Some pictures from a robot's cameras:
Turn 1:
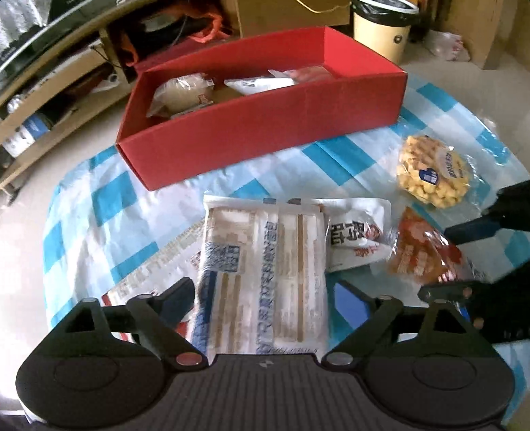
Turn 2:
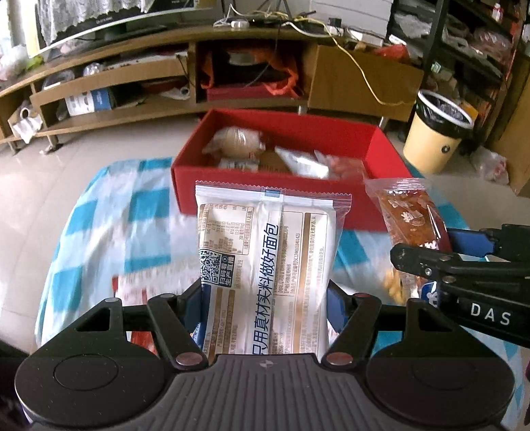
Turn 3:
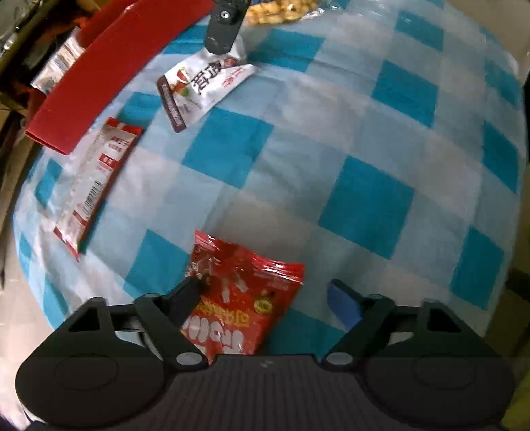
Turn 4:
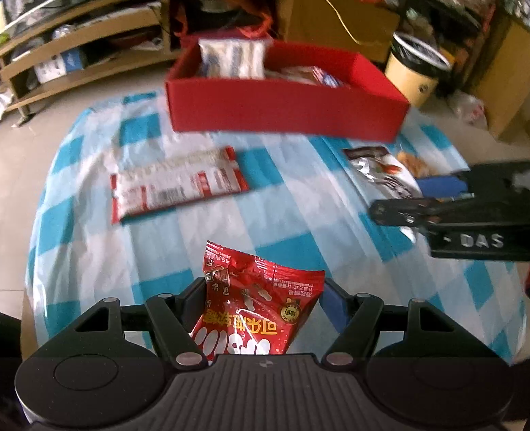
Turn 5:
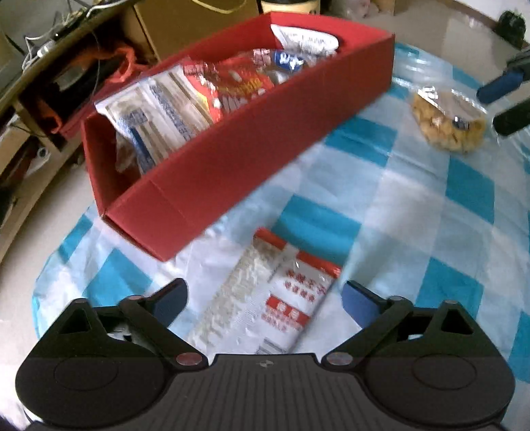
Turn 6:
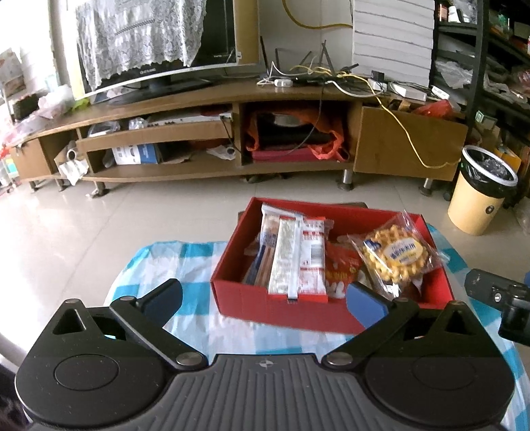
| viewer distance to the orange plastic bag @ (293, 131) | 34 in |
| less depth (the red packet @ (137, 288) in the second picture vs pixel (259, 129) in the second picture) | the red packet @ (137, 288) in the second picture |
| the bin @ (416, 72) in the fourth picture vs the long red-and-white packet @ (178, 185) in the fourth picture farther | the bin |
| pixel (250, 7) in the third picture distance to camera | 7 in |
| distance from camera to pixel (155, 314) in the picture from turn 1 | 3 in |
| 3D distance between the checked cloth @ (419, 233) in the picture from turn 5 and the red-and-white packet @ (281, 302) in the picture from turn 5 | 4 in |
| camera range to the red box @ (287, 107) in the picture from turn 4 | 10 in |
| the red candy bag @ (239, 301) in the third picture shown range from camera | 5 in |
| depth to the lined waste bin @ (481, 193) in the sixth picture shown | 25 in |
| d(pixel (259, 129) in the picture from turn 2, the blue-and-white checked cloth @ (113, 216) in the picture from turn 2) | 10 in |
